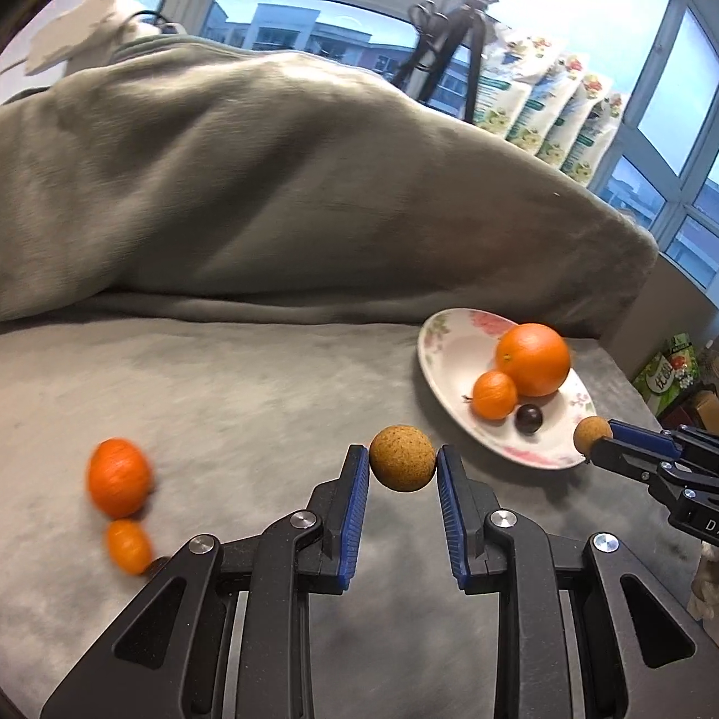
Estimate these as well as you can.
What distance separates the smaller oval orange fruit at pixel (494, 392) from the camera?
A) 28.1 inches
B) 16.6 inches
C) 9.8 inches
C
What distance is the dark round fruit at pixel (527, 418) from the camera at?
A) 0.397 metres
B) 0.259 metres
B
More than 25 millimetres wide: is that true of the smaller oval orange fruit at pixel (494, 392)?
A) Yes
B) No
A
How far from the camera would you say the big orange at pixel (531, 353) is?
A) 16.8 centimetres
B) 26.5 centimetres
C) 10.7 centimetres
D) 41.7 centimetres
B
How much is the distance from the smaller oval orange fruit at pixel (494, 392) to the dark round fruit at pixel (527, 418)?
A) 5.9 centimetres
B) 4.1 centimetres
B
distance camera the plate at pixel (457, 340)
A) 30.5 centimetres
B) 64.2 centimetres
A
